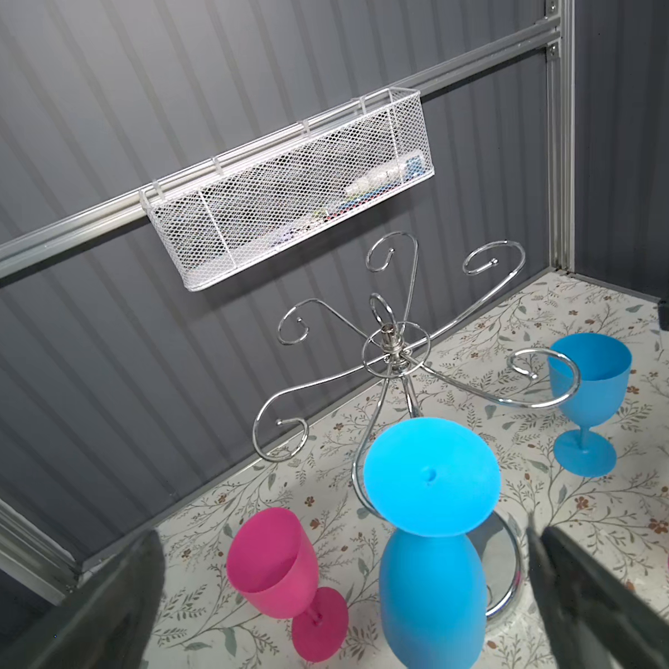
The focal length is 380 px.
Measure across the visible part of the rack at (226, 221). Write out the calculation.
Actual span ≈ 38.7 cm
Edge pixels: (163, 242), (426, 132)
Apparent span = sqrt((426 - 163)^2 + (242 - 132)^2) = 285 px
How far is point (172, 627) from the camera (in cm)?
51.6
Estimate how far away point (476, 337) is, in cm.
78.8
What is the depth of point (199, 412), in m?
0.676
